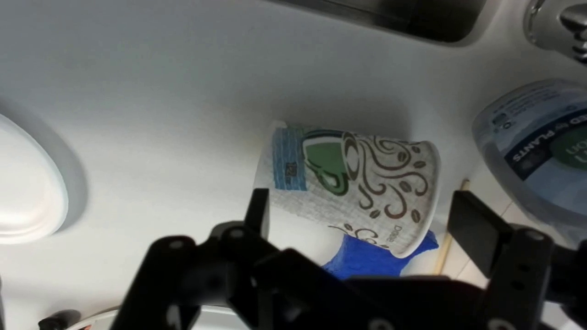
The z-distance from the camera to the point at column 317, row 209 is 22.1 cm.
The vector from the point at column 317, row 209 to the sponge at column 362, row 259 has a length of 11.8 cm.
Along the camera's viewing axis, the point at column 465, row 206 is 14.6 cm out.
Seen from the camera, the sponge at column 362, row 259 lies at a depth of 31.3 cm.
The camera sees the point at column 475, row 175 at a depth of 29.0 cm.
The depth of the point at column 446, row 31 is 23.2 cm.
